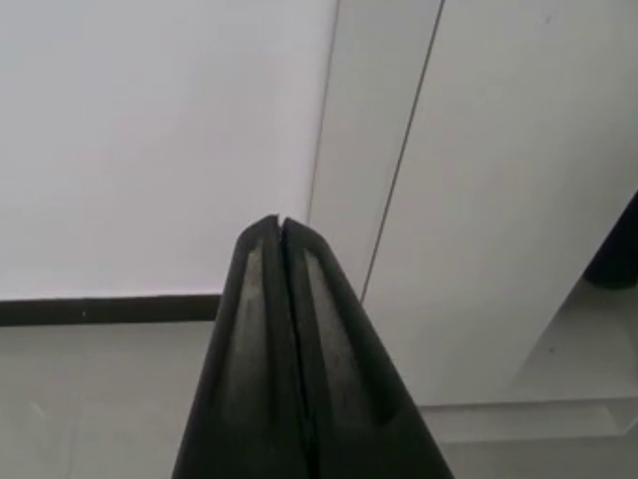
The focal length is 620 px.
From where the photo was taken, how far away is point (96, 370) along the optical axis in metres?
0.886

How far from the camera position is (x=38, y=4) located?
602 mm

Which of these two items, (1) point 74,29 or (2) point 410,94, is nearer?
(2) point 410,94

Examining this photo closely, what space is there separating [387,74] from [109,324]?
0.640 m

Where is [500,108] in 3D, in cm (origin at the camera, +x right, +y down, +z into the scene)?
(13.1, -9.7, 48.0)

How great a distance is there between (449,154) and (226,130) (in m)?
0.331

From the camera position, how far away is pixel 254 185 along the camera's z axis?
81.0 centimetres

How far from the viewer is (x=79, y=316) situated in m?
0.919

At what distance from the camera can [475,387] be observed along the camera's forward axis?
80.6 cm

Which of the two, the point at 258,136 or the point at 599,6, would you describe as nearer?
the point at 599,6

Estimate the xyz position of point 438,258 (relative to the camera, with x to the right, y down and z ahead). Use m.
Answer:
(0.109, 0.018, 0.594)

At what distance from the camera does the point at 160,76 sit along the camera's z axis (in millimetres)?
682

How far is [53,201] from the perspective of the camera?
77.0 centimetres

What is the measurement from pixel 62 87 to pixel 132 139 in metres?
0.102

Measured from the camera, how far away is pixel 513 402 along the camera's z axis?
2.798 ft

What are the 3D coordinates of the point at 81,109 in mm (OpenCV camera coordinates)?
(-277, -152, 689)

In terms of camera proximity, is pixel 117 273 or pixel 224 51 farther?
pixel 117 273

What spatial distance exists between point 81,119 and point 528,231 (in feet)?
1.640

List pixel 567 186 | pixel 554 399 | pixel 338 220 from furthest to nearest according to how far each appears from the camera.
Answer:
pixel 554 399 > pixel 338 220 > pixel 567 186

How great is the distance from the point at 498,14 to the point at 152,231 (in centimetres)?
55.5

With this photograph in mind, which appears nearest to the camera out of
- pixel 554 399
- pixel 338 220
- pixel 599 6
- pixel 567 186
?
pixel 599 6

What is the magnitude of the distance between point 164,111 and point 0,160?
0.708 feet

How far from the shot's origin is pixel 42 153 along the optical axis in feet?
2.352
